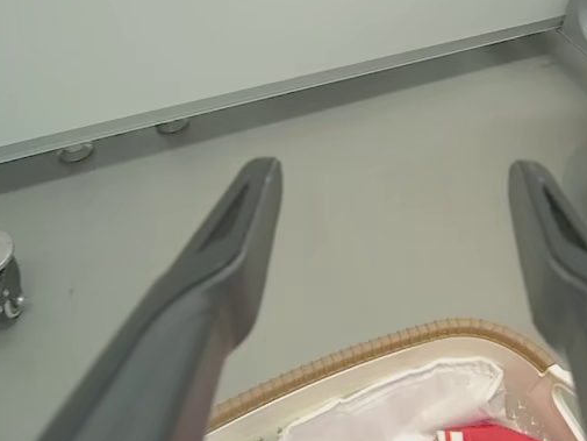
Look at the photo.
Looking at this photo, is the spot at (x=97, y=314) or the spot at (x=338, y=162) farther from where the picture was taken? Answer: the spot at (x=338, y=162)
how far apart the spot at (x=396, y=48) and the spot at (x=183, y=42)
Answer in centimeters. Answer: 26.0 cm
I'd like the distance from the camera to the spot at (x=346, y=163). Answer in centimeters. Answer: 67.6 cm
